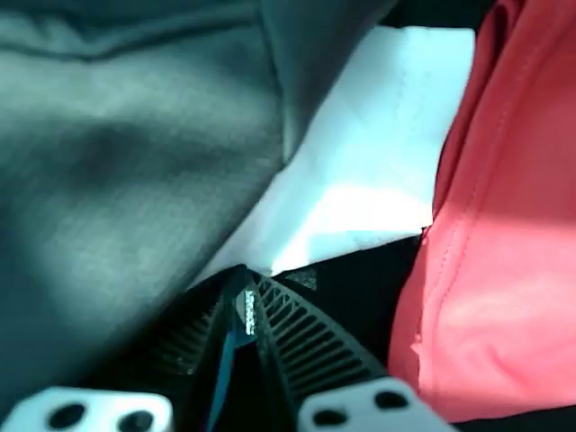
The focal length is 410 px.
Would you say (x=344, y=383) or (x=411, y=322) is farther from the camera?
(x=411, y=322)

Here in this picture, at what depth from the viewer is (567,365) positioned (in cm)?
15.6

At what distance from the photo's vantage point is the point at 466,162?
124 millimetres

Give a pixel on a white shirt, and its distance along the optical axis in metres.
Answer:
(369,180), 0.124 metres

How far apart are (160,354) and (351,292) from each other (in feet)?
0.241

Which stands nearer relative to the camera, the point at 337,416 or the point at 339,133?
the point at 337,416

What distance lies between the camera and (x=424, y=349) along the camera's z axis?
0.489 feet

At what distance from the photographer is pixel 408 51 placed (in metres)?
0.114

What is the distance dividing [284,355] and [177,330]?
0.026 m

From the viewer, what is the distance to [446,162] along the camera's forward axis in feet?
0.412

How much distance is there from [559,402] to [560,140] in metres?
0.111

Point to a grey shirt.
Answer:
[118, 180]

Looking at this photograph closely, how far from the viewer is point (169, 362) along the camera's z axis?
0.283ft

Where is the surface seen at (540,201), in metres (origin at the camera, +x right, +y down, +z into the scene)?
(0.082, -0.003, 0.128)

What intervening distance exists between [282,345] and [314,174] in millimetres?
52

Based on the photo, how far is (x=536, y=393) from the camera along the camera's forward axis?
0.161 meters

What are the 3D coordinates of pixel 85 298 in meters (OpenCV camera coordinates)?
(-0.041, 0.019, 0.088)

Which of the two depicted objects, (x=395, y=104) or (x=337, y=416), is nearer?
(x=337, y=416)

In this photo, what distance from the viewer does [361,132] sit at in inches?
4.74
